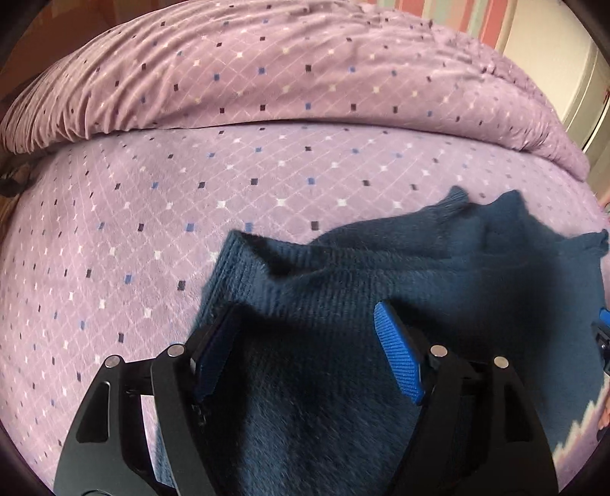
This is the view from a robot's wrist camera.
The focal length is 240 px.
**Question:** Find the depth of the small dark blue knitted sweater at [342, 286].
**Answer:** Close to 4.9 inches.

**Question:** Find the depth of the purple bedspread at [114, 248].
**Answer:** Close to 6.5 inches.

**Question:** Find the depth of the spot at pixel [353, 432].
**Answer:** Close to 3.4 inches.

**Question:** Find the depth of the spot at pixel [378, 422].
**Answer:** Close to 3.5 inches.

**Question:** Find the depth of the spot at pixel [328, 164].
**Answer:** Close to 8.8 inches.

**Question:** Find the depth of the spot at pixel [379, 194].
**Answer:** Close to 8.2 inches.

